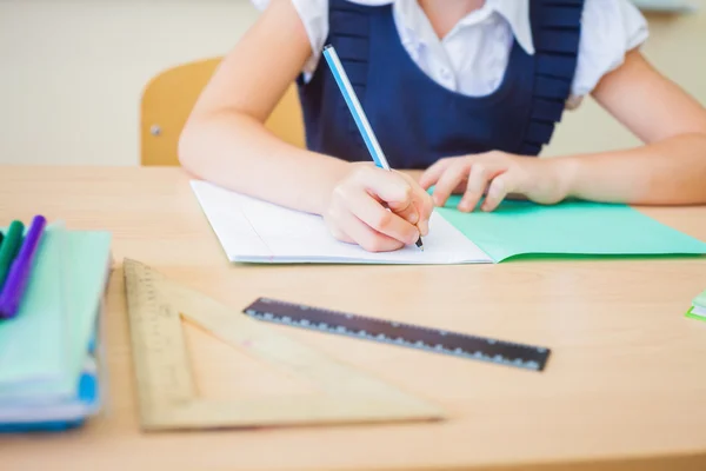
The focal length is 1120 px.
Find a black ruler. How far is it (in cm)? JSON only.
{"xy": [399, 333], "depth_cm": 56.1}
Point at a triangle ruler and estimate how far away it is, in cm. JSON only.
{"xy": [258, 344], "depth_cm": 53.8}
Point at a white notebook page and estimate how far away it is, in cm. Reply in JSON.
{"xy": [312, 234], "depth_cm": 69.0}
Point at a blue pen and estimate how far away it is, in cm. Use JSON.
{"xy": [357, 111], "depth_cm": 70.5}
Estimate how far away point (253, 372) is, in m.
0.52
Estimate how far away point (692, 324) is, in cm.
60.1
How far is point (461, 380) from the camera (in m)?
0.52
